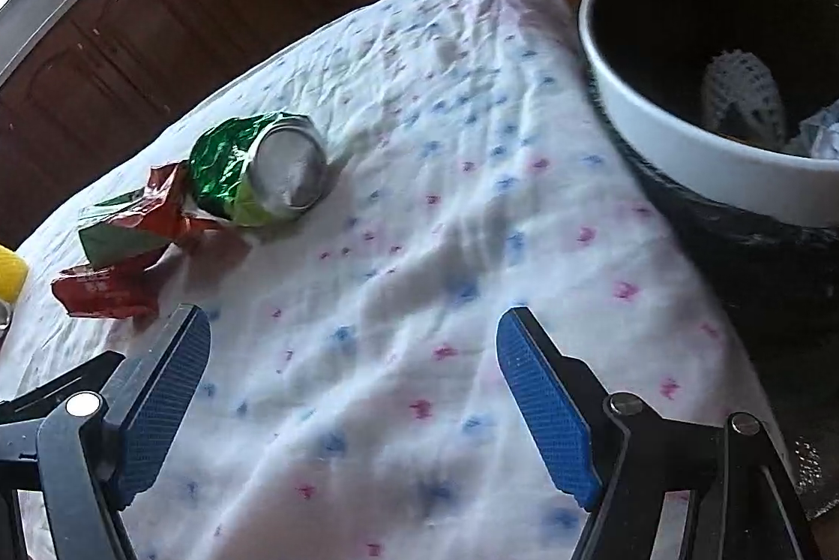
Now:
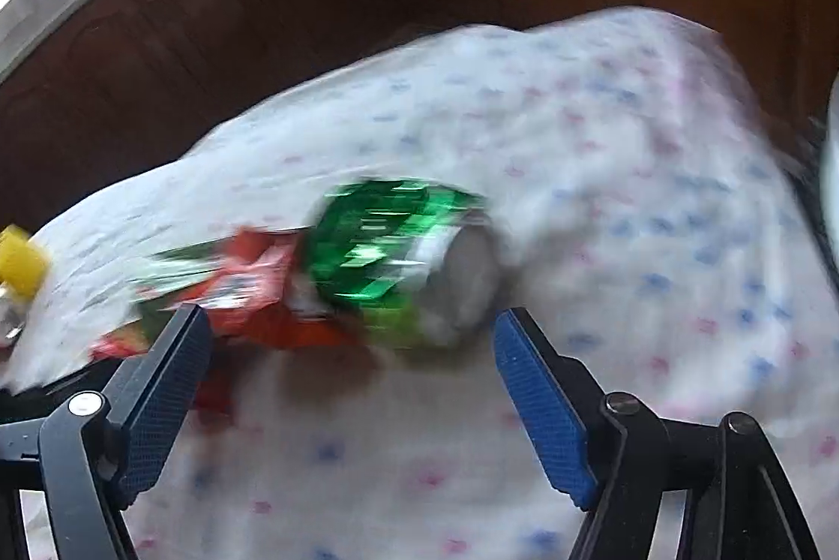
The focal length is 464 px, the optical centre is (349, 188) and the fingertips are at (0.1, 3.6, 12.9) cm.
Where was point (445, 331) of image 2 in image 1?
[280, 207]
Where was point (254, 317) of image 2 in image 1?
[148, 218]
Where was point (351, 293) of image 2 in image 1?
[216, 193]
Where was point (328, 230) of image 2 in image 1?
[206, 159]
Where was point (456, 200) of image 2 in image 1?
[283, 116]
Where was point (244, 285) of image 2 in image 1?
[147, 202]
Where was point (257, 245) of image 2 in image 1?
[159, 178]
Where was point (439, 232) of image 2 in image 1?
[262, 136]
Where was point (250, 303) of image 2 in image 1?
[145, 208]
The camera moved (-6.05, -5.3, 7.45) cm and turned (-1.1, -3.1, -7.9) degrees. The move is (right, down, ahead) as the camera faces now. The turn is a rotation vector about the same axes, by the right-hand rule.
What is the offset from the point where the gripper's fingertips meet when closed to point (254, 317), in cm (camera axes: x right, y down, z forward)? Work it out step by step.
Same point in image 1: (148, 218)
Lens distortion: small
With the camera's turn undone = (148, 218) rotated by (1.1, 3.1, 7.9) degrees = (176, 183)
Shift in y = 183 - 317 = -134 px
Pixels from centre = 183 - 188 = -5 px
Depth = (focal length * move down - pixels from centre * move ahead) / shift = (464 * (-5.3) - (-5) * 7.45) / (-134) = (-2459.2 - (-37.25)) / (-134) = -2421.95 / (-134) = 18.1 cm
Right of the camera ~ -3.9 cm
Down from the camera ~ 5.3 cm
Offset = (right, down, depth) - fingertips = (-3.9, 5.3, 18.1) - (0.1, 3.6, 12.9) = (-4.0, 1.7, 5.2) cm
Between the fingers? no
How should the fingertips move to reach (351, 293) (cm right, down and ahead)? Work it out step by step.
Same point in image 1: (216, 193)
Lens distortion: small
With the camera's turn undone = (216, 193) rotated by (1.1, 3.1, 7.9) degrees = (244, 168)
Shift in y = 168 - 293 = -125 px
Pixels from centre = 168 - 188 = -20 px
Depth = (focal length * move down - pixels from centre * move ahead) / shift = (464 * (-5.3) - (-20) * 7.45) / (-125) = (-2459.2 - (-149)) / (-125) = -2310.2 / (-125) = 18.5 cm
Right of the camera = (x - centre x) * depth / focal length = (351 - 349) * 18.5 / 464 = 0.1 cm
Down from the camera = (y - centre y) * depth / focal length = (293 - 188) * 18.5 / 464 = 4.2 cm
Offset = (right, down, depth) - fingertips = (0.1, 4.2, 18.5) - (0.1, 3.6, 12.9) = (0.0, 0.6, 5.6) cm
Between the fingers? no
